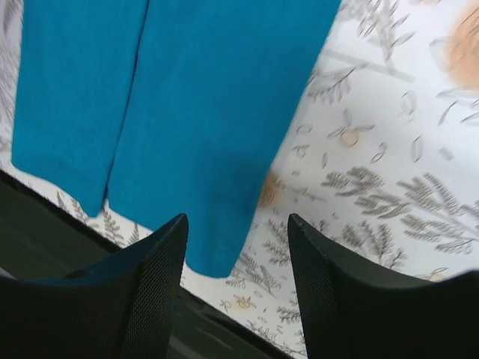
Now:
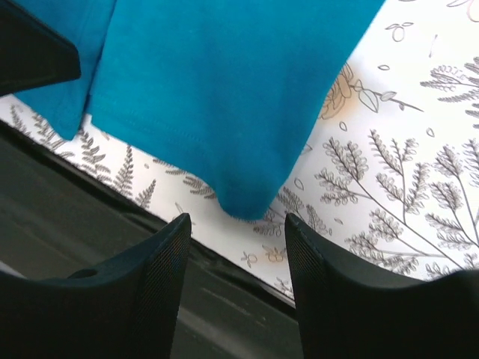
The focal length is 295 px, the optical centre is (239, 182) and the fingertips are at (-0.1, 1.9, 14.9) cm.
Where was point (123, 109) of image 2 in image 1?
[129, 198]
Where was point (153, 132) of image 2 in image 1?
[149, 214]
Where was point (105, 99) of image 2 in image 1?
[116, 192]
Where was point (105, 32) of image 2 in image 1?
[115, 150]
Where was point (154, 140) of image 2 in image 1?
[151, 219]
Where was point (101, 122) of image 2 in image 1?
[115, 206]
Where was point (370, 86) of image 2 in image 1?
[288, 185]
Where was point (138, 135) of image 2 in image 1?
[139, 215]
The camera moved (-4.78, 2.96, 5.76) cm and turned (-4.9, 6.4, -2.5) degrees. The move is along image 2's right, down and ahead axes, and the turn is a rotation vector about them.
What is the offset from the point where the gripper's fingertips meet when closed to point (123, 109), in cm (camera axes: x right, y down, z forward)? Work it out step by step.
Match in image 1: (129, 198)
Lens distortion: small
Corrected for the turn = (129, 198) rotated by (4.9, -6.4, 2.5) degrees = (90, 167)
Disparity in y = 167 − 109 = 58 px
Pixels from centre = 167 − 182 = -15 px
Depth = (focal length × move down − pixels from centre × move ahead) ÷ disparity = (295 × 2.96 − (-15) × 5.76) ÷ 58 = (873.2 − (-86.4)) ÷ 58 = 959.6 ÷ 58 = 16.5 cm
Right of the camera = (x − centre x) × depth ÷ focal length = (123 − 239) × 16.5 ÷ 295 = -6.5 cm
Down from the camera = (y − centre y) × depth ÷ focal length = (109 − 182) × 16.5 ÷ 295 = -4.1 cm
Offset = (right, down, depth) − fingertips = (-6.5, -4.1, 16.5) − (-0.1, 1.9, 14.9) = (-6.4, -6.0, 1.6) cm
Would closing now pinch that exact spot? no
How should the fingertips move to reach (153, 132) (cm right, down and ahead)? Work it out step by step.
Match in image 1: (149, 214)
Lens distortion: small
Corrected for the turn = (149, 214) rotated by (4.9, -6.4, 2.5) degrees = (111, 185)
Disparity in y = 185 − 132 = 53 px
Pixels from centre = 185 − 182 = 3 px
Depth = (focal length × move down − pixels from centre × move ahead) ÷ disparity = (295 × 2.96 − 3 × 5.76) ÷ 53 = (873.2 − 17.28) ÷ 53 = 855.92 ÷ 53 = 16.1 cm
Right of the camera = (x − centre x) × depth ÷ focal length = (153 − 239) × 16.1 ÷ 295 = -4.7 cm
Down from the camera = (y − centre y) × depth ÷ focal length = (132 − 182) × 16.1 ÷ 295 = -2.7 cm
Offset = (right, down, depth) − fingertips = (-4.7, -2.7, 16.1) − (-0.1, 1.9, 14.9) = (-4.6, -4.6, 1.2) cm
Would closing now pinch that exact spot? no
